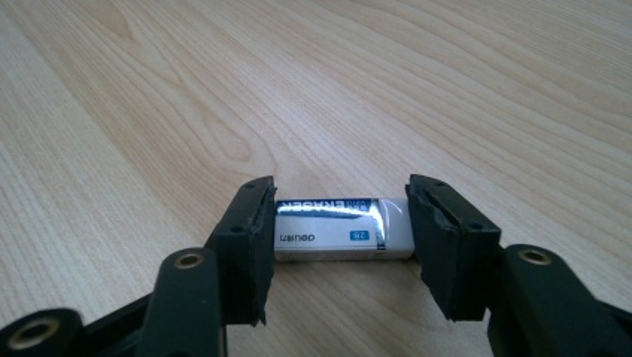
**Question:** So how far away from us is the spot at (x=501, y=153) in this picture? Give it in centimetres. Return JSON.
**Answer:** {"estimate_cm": 12.8}

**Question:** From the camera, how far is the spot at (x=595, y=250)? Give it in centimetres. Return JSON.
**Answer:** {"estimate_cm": 10.7}

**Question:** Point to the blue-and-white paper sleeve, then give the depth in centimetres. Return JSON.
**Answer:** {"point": [343, 228], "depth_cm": 8.4}

